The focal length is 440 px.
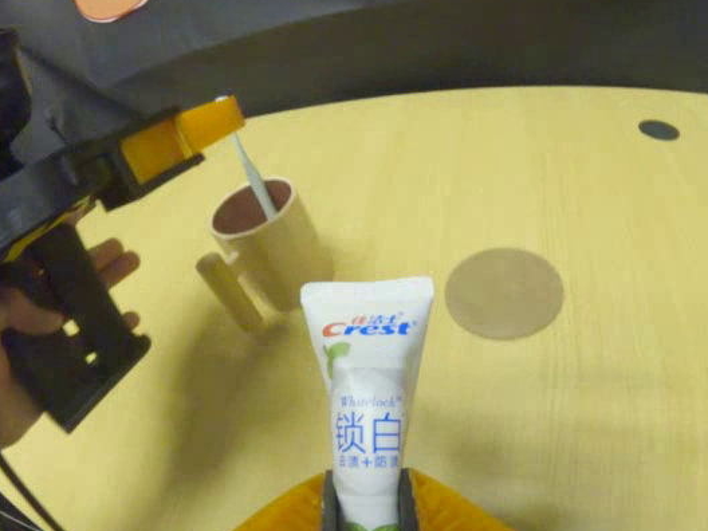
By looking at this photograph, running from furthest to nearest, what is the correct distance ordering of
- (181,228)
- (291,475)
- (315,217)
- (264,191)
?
1. (181,228)
2. (315,217)
3. (264,191)
4. (291,475)

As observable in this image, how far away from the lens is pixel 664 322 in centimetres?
24.3

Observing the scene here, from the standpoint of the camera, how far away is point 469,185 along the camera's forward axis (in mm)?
404

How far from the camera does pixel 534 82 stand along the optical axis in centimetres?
54.6

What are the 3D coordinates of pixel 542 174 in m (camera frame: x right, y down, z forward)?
(0.186, -0.104, 0.390)

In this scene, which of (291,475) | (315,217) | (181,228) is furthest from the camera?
(181,228)

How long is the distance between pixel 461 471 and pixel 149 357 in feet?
0.942

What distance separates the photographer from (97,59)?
671 mm

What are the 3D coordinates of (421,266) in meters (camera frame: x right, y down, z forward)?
(0.055, 0.000, 0.344)

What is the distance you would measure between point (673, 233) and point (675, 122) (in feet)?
0.830

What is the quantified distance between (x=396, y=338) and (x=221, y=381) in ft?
0.748

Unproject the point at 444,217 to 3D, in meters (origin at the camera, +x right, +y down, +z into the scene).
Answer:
(0.081, -0.049, 0.379)

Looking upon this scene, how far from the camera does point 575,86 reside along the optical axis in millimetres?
523

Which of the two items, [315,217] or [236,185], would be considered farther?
[236,185]

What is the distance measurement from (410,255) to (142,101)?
0.708 metres

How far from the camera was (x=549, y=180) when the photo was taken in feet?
1.251

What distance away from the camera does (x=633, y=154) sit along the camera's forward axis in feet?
1.249

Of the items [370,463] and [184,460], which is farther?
[184,460]

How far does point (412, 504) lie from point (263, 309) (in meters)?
0.272

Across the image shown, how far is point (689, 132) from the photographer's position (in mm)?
389

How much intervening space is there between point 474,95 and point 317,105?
27.1cm

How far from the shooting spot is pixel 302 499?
0.110 m
